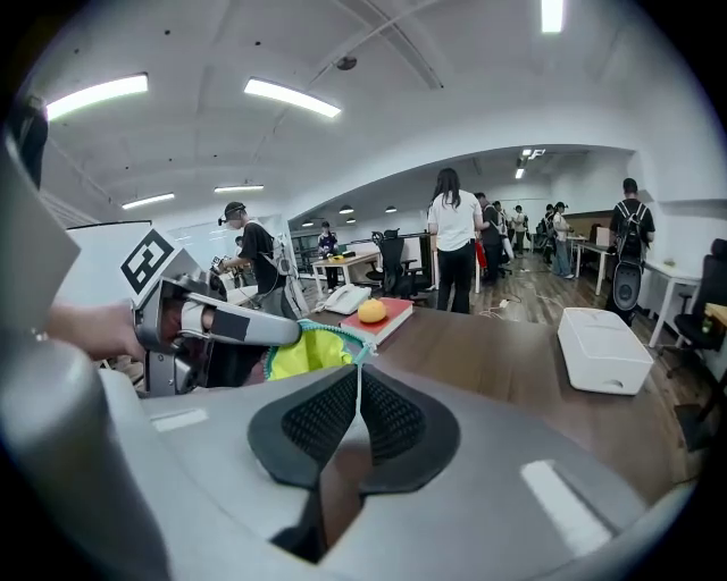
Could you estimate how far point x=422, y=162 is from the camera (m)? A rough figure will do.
2.37 m

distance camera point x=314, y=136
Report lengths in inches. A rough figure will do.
118 in

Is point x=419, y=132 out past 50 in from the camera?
Yes

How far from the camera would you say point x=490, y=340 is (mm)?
434 mm

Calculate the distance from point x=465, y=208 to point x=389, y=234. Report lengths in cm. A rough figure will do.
168 cm

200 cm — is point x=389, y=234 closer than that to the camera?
No

